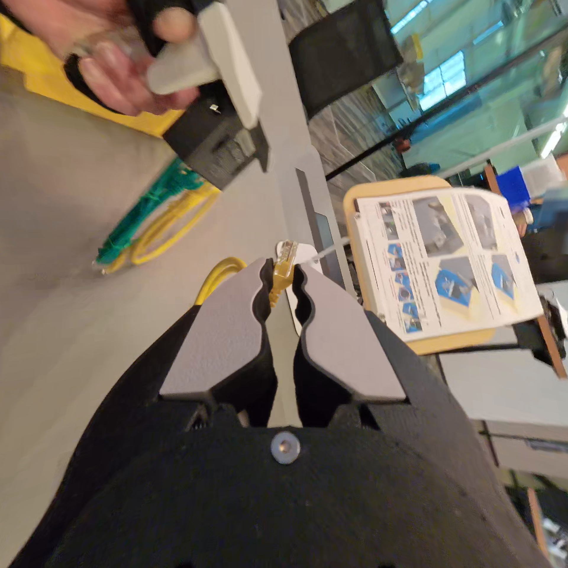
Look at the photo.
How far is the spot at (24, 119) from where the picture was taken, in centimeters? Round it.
26 cm
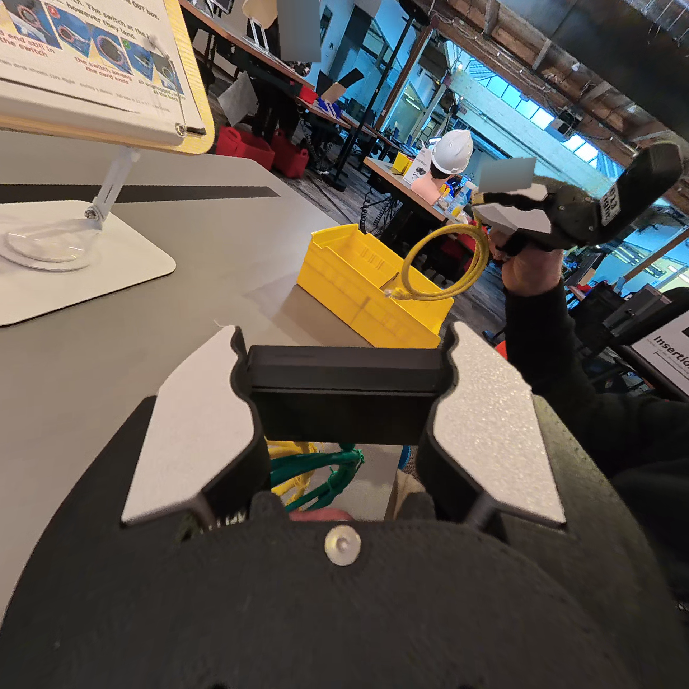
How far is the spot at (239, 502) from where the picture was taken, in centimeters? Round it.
7 cm
